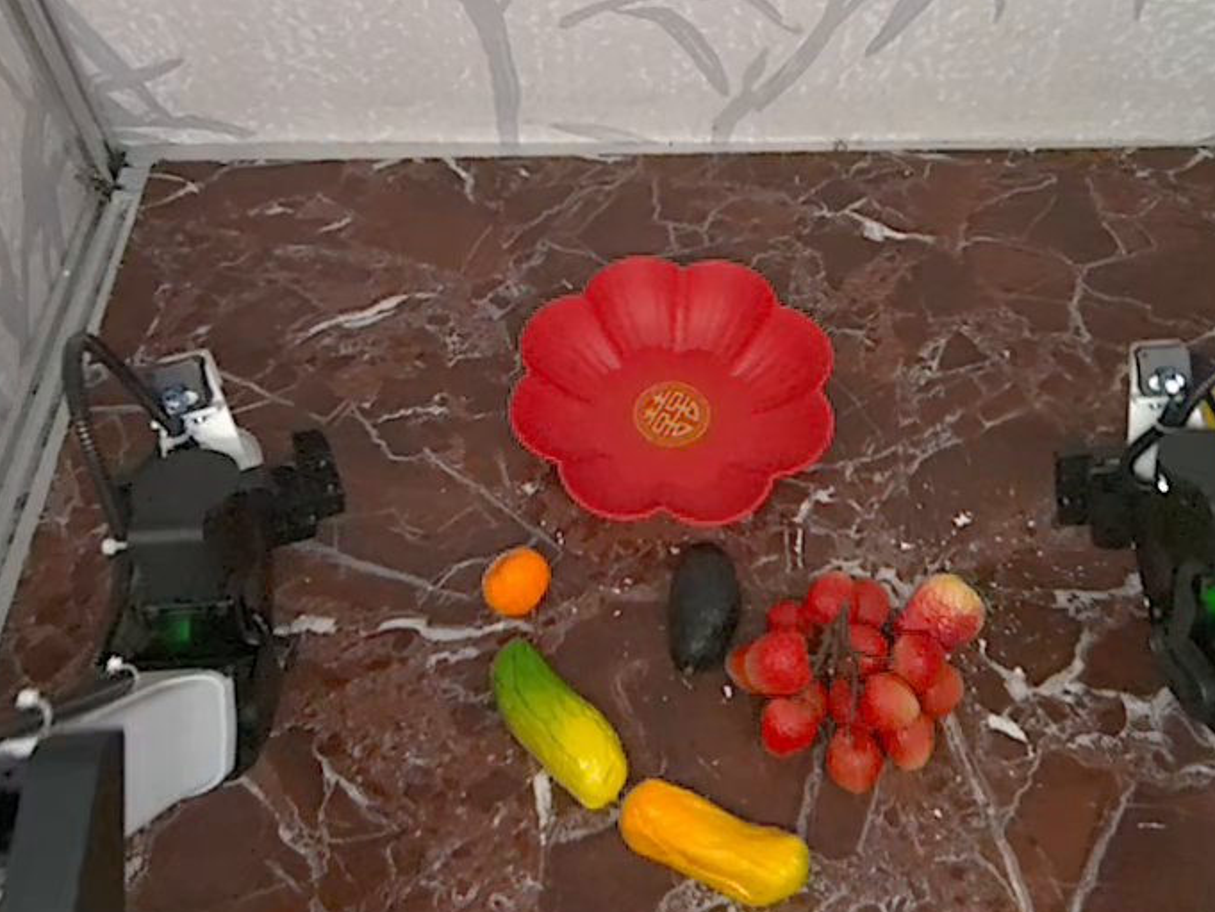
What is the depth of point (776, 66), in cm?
121.7
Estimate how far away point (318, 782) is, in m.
0.872
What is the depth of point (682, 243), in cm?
117.9
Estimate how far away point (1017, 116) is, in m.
1.262
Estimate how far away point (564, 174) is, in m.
1.232
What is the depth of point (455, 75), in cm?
121.5
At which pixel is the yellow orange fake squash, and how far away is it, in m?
(759, 862), 0.800 m
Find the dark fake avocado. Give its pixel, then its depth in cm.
(705, 584), 92.6 cm
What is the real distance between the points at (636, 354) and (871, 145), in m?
0.345
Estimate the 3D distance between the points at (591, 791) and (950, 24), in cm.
71.7
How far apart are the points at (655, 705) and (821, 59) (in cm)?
59.8
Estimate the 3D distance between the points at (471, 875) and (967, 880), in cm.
31.5
